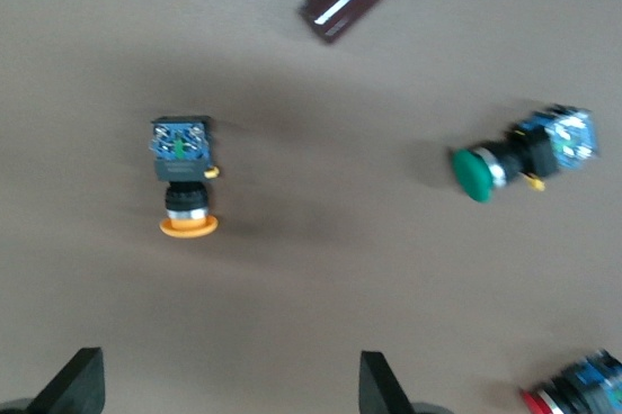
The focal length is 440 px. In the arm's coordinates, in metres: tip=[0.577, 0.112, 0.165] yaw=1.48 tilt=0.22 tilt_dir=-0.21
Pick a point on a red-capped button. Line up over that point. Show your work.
Red-capped button: pixel (578, 392)
Going straight down, the gripper lands at: (253, 209)
Error right in the picture ≈ 0.260 m
Error up in the picture ≈ -0.150 m
Picture right, in the arm's axes = (cos(yaw), sin(yaw)) = (cos(1.48), sin(1.48)) = (0.091, 0.996)
Picture up, in the arm's axes = (-sin(yaw), cos(yaw)) = (-0.996, 0.091)
Move = error right × picture right + error up × picture up = 0.260 × (0.091, 0.996) + (-0.150) × (-0.996, 0.091) = (0.173, 0.245) m
Target = tip + move = (0.577, 0.112) + (0.173, 0.245) = (0.750, 0.357) m
Distance to move = √(0.173² + 0.245²) = 0.300 m
Lined up before moving (within 0.02 m)? 0.300 ≥ 0.02, so no
